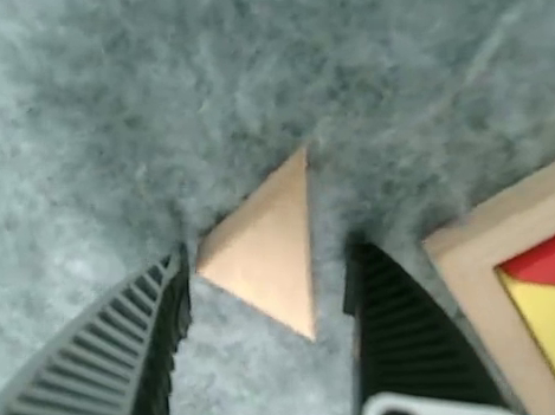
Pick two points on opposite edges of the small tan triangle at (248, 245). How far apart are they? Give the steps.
True size ≈ 2.5 cm
Endpoints: (199, 248), (309, 243)
Apparent size = √((309 − 199)² + (248 − 243)²) = 110 px
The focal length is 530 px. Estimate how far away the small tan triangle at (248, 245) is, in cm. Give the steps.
Distance = focal length × true size / apparent size = 530 × 2.5 / 110 = 12.0 cm
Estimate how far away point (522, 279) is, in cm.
11.7
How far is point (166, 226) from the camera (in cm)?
12.0
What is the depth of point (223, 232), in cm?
11.8
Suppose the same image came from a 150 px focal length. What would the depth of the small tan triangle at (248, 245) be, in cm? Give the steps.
Distance = focal length × true size / apparent size = 150 × 2.5 / 110 = 3.4 cm
